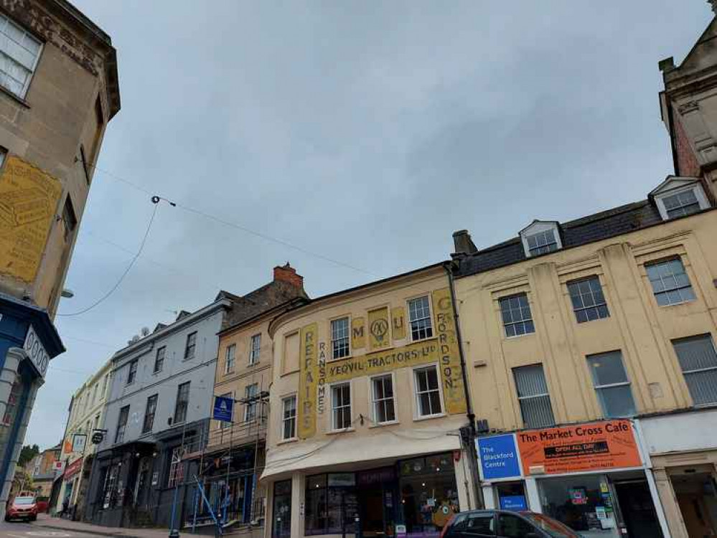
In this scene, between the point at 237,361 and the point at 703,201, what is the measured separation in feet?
75.3

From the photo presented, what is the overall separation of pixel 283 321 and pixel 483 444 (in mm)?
11519

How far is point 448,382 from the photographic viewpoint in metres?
18.4

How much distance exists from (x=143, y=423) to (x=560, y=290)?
90.2 ft

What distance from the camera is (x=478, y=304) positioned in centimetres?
1902

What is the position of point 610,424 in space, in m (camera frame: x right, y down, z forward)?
(7.74, 4.77, 14.91)

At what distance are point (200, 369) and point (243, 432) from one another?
6.47 meters

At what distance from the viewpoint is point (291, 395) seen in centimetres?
2202

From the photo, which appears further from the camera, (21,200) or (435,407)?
(435,407)

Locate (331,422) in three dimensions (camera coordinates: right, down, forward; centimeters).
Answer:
(-111, 644, 2031)

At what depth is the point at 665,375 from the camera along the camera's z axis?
1488 centimetres

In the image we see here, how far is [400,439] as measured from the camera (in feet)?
60.2

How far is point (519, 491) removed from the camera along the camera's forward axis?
1577cm

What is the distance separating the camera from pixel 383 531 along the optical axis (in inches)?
725

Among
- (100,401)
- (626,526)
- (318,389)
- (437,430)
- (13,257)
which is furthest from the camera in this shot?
(100,401)

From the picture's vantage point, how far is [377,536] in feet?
60.9

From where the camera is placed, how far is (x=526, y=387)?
1705 cm

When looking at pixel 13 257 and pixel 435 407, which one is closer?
pixel 13 257

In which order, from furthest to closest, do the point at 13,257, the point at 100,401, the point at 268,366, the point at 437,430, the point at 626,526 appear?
the point at 100,401 → the point at 268,366 → the point at 437,430 → the point at 626,526 → the point at 13,257

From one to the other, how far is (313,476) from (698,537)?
13327mm

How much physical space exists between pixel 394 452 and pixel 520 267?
848cm

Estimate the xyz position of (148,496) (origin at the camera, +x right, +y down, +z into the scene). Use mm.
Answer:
(-12218, 13284, 28297)

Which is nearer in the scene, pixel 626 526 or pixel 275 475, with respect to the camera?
pixel 626 526
